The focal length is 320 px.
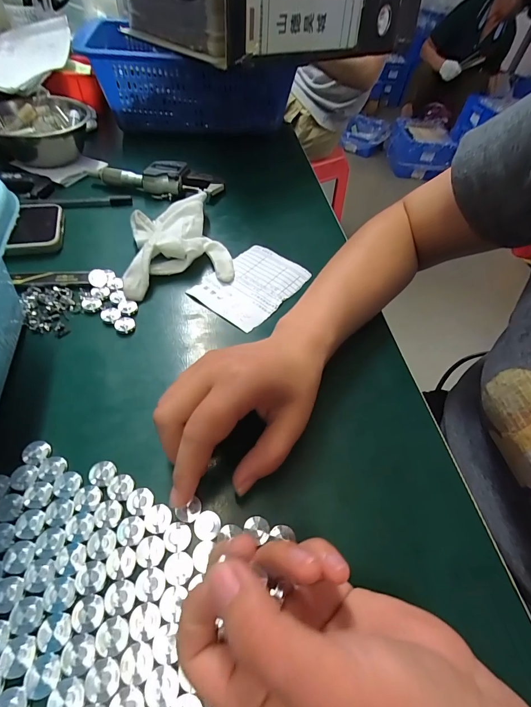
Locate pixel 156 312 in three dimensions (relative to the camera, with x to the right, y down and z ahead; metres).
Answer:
(-0.097, -0.036, 0.286)

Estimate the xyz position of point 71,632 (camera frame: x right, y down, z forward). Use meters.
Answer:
(-0.095, 0.136, 0.150)

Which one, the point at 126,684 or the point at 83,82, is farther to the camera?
the point at 83,82

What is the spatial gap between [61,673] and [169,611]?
5.1 cm

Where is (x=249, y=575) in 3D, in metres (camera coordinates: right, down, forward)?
(-0.006, 0.078, 0.110)

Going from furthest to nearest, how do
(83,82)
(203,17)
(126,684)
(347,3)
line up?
(83,82), (347,3), (203,17), (126,684)

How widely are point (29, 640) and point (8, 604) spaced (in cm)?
2.1

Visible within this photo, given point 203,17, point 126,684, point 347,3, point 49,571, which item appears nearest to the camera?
point 126,684

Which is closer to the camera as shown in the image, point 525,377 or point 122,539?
point 122,539

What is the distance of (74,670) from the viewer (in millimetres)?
142

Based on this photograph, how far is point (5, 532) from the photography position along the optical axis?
174 millimetres

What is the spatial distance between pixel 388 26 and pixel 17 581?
2.479 feet

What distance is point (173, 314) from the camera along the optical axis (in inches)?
11.29

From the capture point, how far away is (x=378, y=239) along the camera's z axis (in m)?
0.29

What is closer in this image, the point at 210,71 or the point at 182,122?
the point at 210,71

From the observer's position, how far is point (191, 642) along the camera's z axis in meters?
0.12

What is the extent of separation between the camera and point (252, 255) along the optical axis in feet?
1.14

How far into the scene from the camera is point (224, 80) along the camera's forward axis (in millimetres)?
454

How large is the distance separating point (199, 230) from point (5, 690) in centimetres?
34.7

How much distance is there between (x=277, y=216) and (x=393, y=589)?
38.8 centimetres

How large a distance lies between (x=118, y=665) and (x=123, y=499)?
0.08 metres

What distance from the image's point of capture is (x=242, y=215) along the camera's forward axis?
15.96 inches

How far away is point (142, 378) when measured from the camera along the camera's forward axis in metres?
0.25
